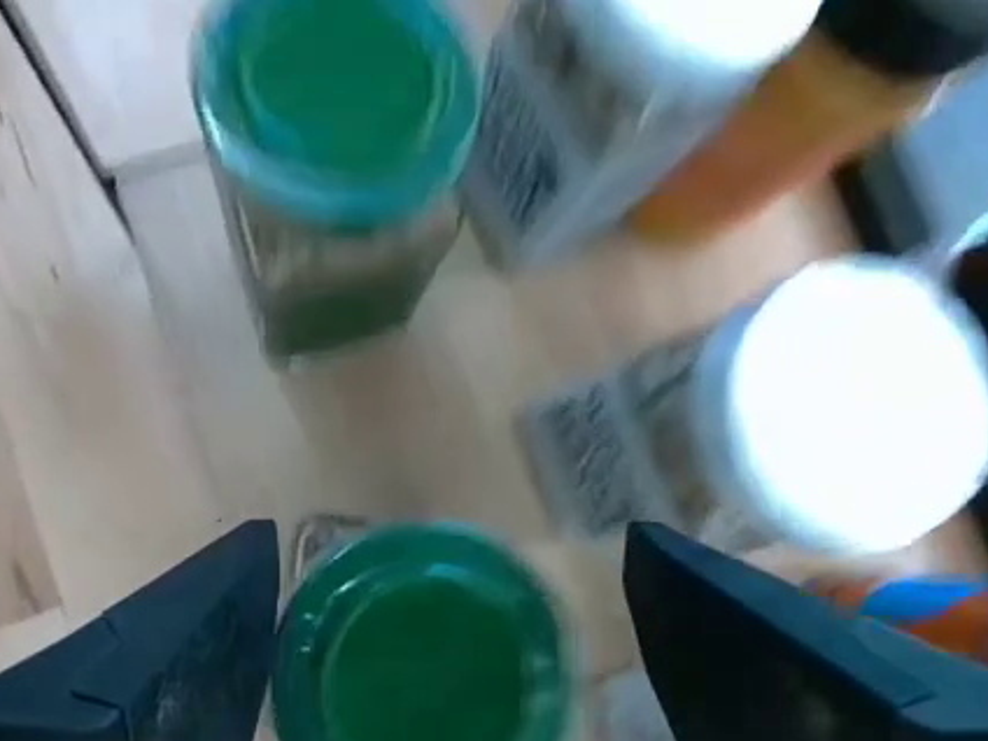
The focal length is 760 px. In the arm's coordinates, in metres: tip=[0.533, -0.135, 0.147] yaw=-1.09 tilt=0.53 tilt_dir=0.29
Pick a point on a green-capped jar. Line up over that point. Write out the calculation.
Green-capped jar: pixel (420, 676)
Going straight down, the gripper lands at: (457, 549)
Gap right in the picture ≈ -0.006 m
Gap up in the picture ≈ -0.017 m
Picture right, in the arm's axes = (cos(yaw), sin(yaw)) = (cos(-1.09), sin(-1.09)) = (0.462, -0.887)
Picture up, in the arm's axes = (-sin(yaw), cos(yaw)) = (0.887, 0.462)
Move = gap right * picture right + gap up * picture up = -0.006 * (0.462, -0.887) + (-0.017) * (0.887, 0.462) = (-0.018, -0.003) m
Target = tip + move = (0.533, -0.135) + (-0.018, -0.003) = (0.515, -0.138) m
Distance to move = sqrt((-0.018)^2 + (-0.003)^2) = 0.018 m
Already lined up (within 0.02 m)? 0.018 < 0.02, so yes
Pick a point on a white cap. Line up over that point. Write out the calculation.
White cap: pixel (858, 408)
Going straight down, the gripper lands at: (457, 549)
Gap right in the picture ≈ 0.062 m
Gap up in the picture ≈ 0.022 m
Picture right, in the arm's axes = (cos(yaw), sin(yaw)) = (cos(-1.09), sin(-1.09)) = (0.462, -0.887)
Picture up, in the arm's axes = (-sin(yaw), cos(yaw)) = (0.887, 0.462)
Move = gap right * picture right + gap up * picture up = 0.062 * (0.462, -0.887) + 0.022 * (0.887, 0.462) = (0.048, -0.045) m
Target = tip + move = (0.533, -0.135) + (0.048, -0.045) = (0.581, -0.180) m
Distance to move = sqrt(0.048^2 + (-0.045)^2) = 0.066 m
Already lined up (within 0.02 m)? 0.066 >= 0.02, so no
